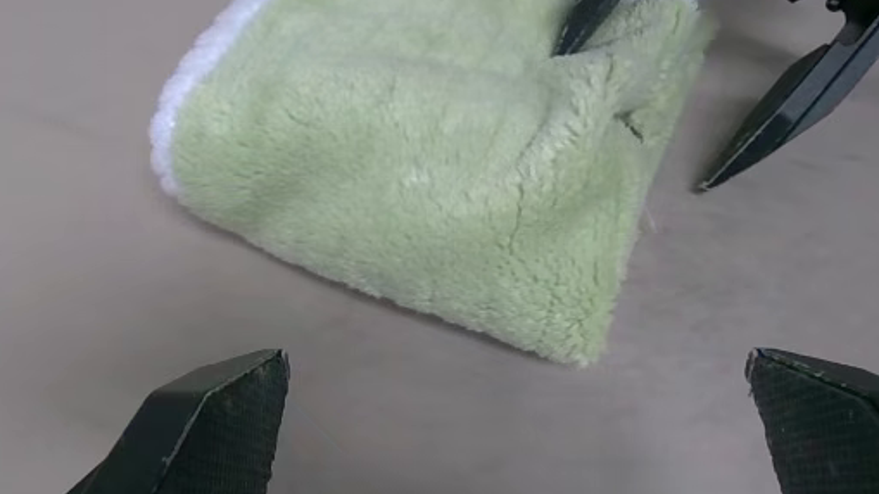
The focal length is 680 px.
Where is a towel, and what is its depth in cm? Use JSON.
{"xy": [420, 161], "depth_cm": 15.6}
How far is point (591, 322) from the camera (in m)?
0.16
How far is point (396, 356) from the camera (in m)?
0.16
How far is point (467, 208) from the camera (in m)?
0.15
